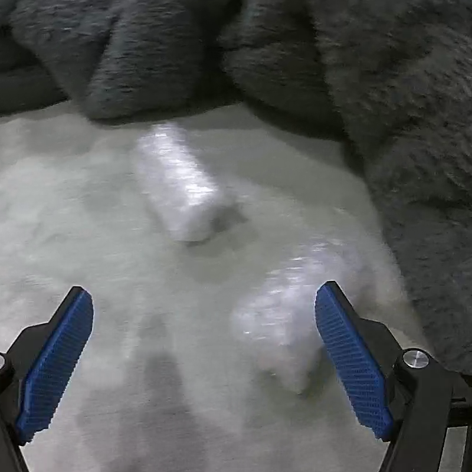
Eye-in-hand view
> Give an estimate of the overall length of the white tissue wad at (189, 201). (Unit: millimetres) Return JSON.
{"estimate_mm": 64}
